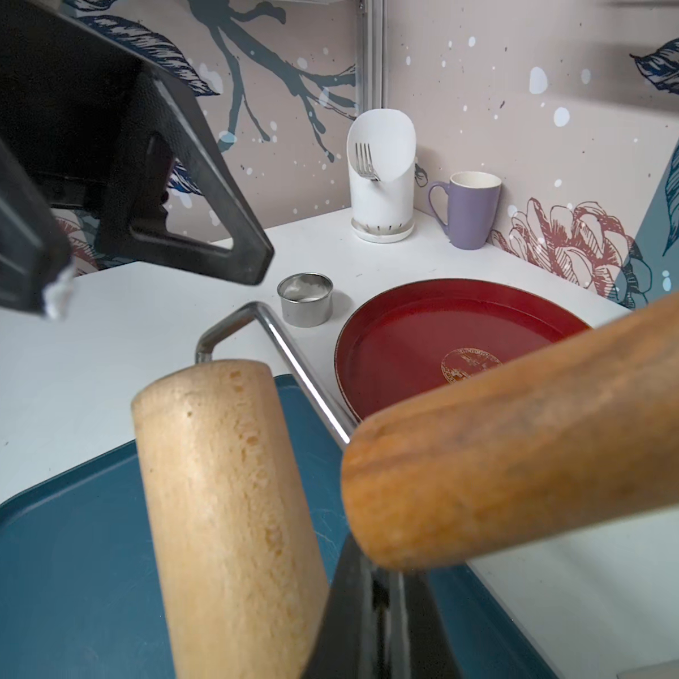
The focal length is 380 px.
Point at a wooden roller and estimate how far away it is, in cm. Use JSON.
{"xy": [243, 585], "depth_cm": 8.8}
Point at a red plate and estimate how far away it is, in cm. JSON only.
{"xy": [435, 331], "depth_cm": 47.7}
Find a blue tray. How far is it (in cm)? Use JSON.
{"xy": [55, 595], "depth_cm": 24.6}
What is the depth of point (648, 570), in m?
0.271
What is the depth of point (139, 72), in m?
0.137
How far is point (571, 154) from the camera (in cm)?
54.6
